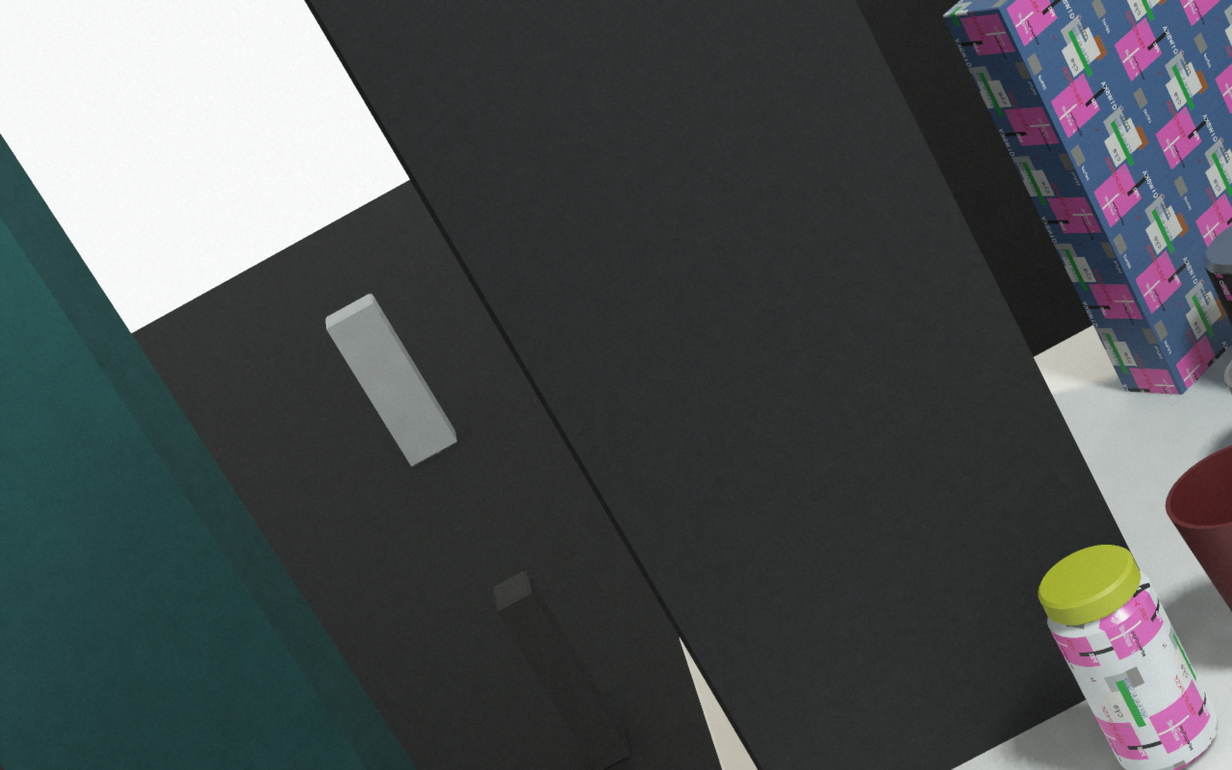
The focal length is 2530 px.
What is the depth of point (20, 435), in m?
2.85
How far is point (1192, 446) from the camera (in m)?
1.71
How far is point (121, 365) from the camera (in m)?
2.93
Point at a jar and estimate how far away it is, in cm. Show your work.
Pixel: (1127, 659)
Edge pixels: (1079, 684), (1177, 636)
Apparent span = sqrt((1177 - 1079)^2 + (684 - 636)^2) = 109 px
Actual span ≈ 6.0 cm
Depth = focal length * actual span / apparent span = 2530 * 6.0 / 109 = 139.3 cm
